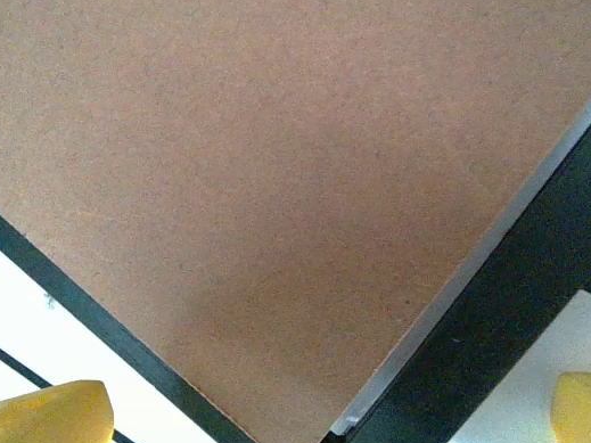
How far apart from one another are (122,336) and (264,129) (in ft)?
0.215

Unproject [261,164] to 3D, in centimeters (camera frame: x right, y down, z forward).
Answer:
(-0.7, -1.2, 10.0)

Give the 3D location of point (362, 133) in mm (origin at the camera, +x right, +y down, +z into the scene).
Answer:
(14, -18, 92)

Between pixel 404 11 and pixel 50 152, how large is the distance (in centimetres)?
9.3

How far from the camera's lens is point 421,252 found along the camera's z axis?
0.089 m

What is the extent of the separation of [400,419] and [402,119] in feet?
0.210

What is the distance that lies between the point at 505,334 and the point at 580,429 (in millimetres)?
21

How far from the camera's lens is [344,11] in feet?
0.298

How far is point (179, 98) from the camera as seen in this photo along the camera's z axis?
0.346ft

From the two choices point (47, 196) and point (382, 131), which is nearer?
point (382, 131)

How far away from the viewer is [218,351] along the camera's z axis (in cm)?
10.7

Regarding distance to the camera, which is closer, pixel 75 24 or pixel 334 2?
pixel 334 2

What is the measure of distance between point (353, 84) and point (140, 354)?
84mm

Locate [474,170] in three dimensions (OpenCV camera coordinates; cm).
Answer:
(3.4, -1.0, 8.5)

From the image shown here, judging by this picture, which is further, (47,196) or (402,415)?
(47,196)

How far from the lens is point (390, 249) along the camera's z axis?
91 millimetres

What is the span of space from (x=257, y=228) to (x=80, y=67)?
6.1 centimetres

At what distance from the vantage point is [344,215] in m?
0.094

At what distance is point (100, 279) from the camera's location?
117 millimetres

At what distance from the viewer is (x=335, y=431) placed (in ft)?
0.335

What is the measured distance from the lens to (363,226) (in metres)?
0.093
